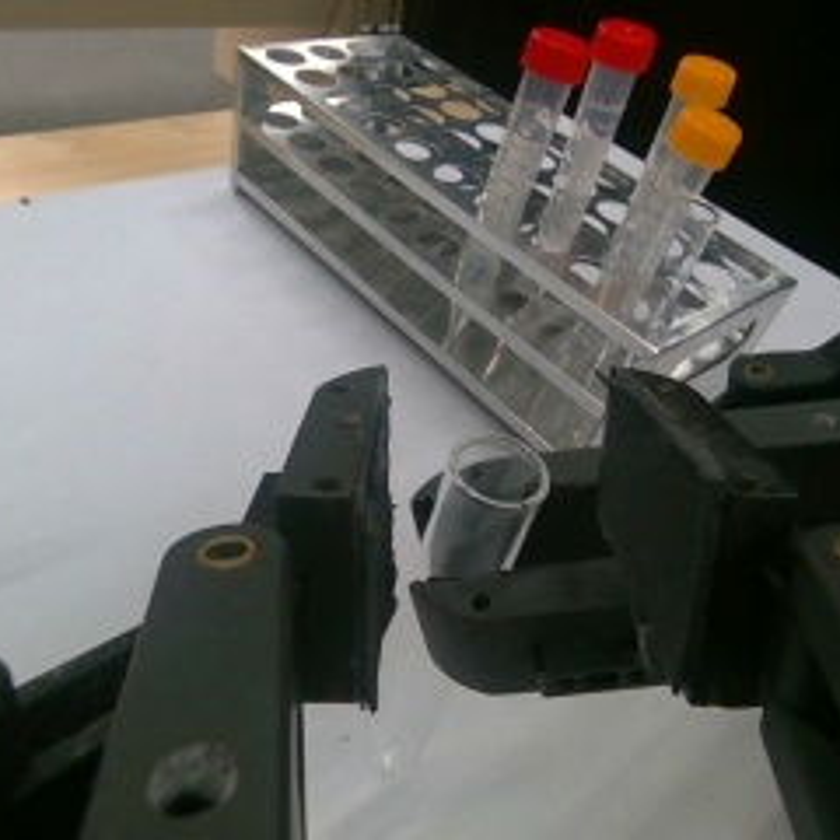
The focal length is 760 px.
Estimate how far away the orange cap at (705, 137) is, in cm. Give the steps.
Physical size ≈ 1.8 cm
Edges: (680, 120), (729, 153)
Apparent size = √((729 - 680)² + (153 - 120)²) = 59 px
Depth = focal length · physical size / apparent size = 760 · 1.8 / 59 = 23.2 cm
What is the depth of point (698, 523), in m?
0.075
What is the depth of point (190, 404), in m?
0.278
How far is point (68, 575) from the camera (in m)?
0.218
